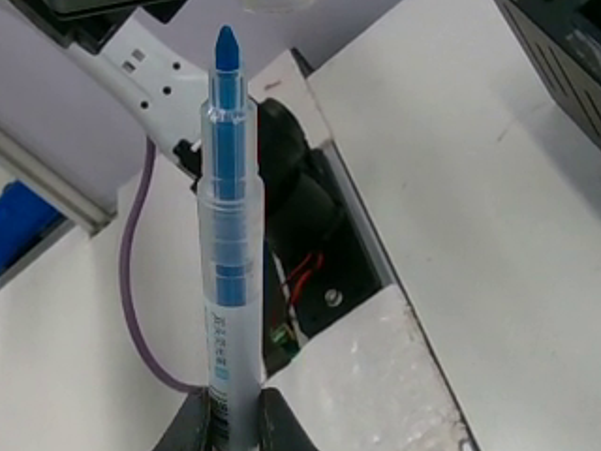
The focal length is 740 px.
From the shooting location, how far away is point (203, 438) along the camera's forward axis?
10.8 centimetres

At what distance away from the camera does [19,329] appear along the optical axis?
867mm

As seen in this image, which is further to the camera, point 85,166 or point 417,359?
point 85,166

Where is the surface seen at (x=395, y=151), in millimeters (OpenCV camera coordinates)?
(78, -61, 638)

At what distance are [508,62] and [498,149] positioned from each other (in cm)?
9.2

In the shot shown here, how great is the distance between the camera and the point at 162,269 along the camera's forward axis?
749mm

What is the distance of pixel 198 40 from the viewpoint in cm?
81.6

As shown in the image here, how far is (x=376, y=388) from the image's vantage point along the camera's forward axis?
1.612ft

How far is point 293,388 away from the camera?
0.54 meters

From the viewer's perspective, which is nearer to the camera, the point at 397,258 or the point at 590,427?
the point at 590,427

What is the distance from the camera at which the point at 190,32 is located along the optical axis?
809 mm

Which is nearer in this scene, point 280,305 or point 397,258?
point 397,258

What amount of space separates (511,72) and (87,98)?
458mm

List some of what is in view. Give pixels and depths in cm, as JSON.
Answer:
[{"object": "blue pen", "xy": [226, 262], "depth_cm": 11.8}]

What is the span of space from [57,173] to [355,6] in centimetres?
38.5

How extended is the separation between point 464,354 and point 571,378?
71mm

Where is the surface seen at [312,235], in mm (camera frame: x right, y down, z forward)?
(9, 9, 592)

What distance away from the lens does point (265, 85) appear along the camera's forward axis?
828 mm
